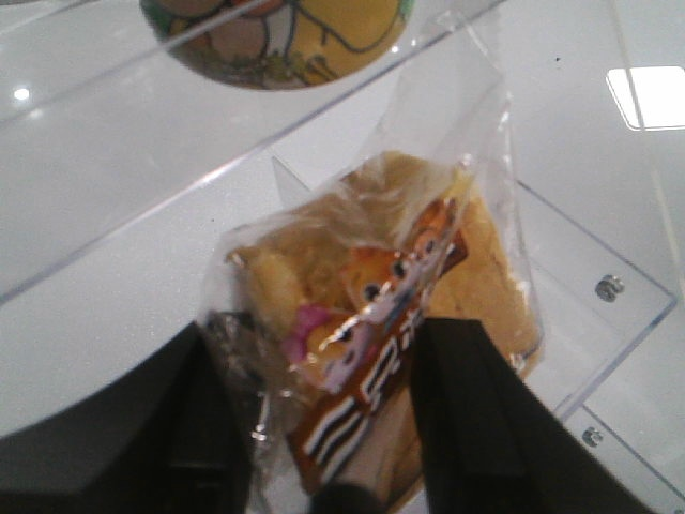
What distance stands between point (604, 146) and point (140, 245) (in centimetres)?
31.6

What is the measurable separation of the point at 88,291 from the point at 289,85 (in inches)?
8.49

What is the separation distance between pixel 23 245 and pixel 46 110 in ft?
0.390

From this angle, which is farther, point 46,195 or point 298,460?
point 46,195

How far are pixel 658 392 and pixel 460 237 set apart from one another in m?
0.211

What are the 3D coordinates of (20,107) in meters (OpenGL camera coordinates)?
(-0.238, 0.093, -0.391)

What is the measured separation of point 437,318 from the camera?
0.358 feet

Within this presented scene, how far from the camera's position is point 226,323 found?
0.319 ft

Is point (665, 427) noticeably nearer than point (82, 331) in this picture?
Yes

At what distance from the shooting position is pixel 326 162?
0.362 meters

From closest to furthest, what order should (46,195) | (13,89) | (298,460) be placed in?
1. (298,460)
2. (46,195)
3. (13,89)

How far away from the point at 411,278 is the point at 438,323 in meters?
0.015

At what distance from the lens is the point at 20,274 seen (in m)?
0.313

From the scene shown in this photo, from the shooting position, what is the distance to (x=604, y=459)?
255mm

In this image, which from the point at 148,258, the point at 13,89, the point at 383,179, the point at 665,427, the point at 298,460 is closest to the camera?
the point at 298,460

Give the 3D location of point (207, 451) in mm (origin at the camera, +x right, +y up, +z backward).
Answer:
(-21, -33, -80)

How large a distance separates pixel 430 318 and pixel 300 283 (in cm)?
3.2

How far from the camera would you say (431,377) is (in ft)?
0.318

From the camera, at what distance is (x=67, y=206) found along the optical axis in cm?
34.2

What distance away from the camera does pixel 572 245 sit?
323mm

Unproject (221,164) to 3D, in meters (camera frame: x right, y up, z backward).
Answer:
(-0.084, 0.047, -0.361)

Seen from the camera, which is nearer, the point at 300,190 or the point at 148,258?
the point at 148,258

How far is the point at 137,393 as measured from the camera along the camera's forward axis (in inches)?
3.25
